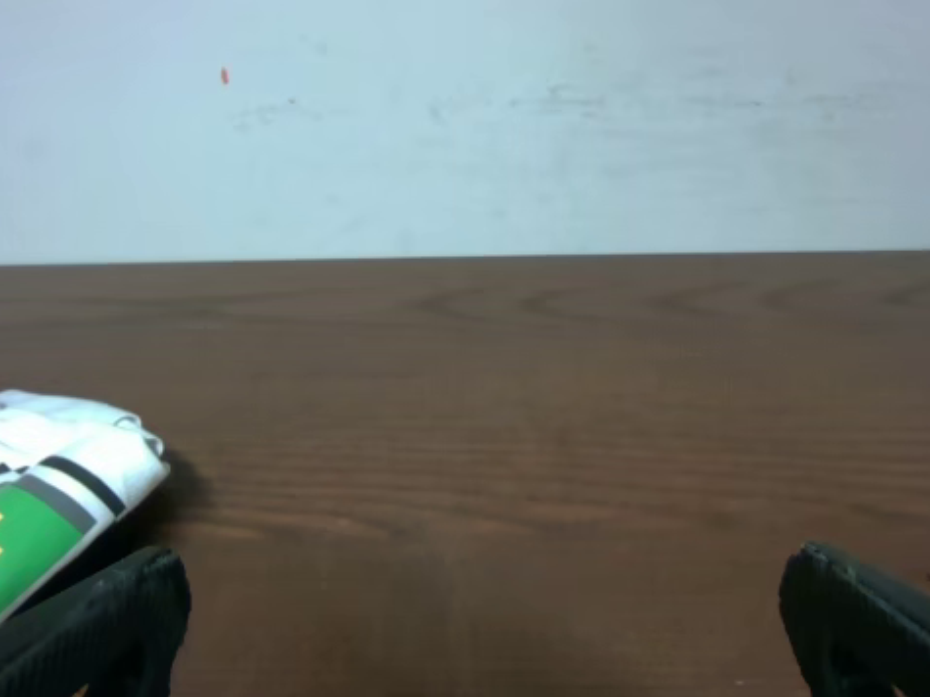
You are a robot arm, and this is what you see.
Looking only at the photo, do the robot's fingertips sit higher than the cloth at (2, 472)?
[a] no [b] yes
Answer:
a
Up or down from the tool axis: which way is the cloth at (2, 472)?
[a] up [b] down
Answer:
b
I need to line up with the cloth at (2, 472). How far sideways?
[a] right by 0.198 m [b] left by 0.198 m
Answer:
b
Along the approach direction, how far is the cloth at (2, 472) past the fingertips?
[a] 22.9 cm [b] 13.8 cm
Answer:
b
